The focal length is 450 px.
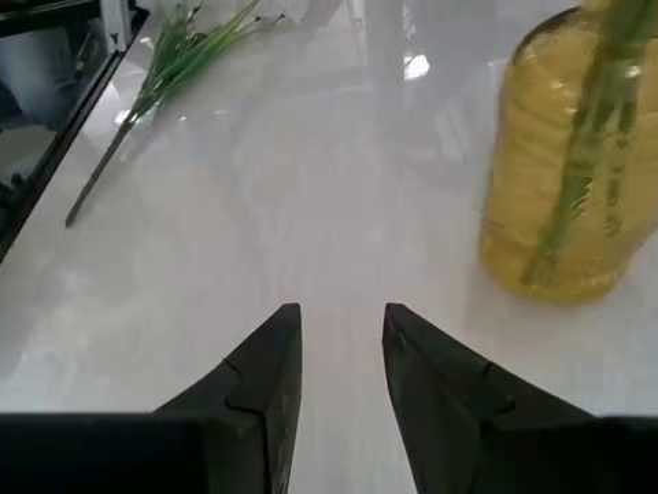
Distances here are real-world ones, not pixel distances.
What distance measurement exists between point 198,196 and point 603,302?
223mm

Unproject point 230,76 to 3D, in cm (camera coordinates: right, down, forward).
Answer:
(-8.3, -14.4, 36.9)

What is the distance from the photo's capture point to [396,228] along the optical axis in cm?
23.6

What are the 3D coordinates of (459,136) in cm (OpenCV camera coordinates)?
(8.0, -6.8, 27.7)

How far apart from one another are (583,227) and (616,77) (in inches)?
2.18

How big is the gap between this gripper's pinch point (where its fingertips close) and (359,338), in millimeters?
90

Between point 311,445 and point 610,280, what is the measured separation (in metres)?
0.14

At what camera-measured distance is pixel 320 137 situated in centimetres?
29.8

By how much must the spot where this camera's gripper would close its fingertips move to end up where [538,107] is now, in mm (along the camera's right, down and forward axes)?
(65, -65, 40)

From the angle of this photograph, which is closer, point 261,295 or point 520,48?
point 520,48

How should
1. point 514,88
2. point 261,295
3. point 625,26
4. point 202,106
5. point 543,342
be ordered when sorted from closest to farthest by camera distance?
point 625,26, point 514,88, point 543,342, point 261,295, point 202,106

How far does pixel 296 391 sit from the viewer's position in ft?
0.29

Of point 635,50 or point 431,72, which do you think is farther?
point 431,72

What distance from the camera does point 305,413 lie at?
176mm

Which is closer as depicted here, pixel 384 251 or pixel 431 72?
pixel 384 251

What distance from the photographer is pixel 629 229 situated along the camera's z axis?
0.17 m

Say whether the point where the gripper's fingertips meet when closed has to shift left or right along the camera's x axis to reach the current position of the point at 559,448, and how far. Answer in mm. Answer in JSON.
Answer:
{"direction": "right", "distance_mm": 19}

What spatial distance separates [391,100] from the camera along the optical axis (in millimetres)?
311

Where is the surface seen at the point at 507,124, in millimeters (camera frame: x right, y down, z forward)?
(64, -44, 162)

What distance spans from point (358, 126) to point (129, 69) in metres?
0.25

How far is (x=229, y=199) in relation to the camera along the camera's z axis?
27.0 centimetres

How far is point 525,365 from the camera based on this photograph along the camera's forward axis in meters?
0.18

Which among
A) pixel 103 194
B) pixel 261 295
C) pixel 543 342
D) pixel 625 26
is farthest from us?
pixel 103 194

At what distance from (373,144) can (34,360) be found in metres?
0.23

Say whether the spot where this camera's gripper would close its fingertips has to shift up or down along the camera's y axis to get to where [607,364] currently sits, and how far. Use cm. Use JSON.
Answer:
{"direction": "down", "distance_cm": 2.6}

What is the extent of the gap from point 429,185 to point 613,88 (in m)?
0.12

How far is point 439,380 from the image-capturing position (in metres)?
0.07
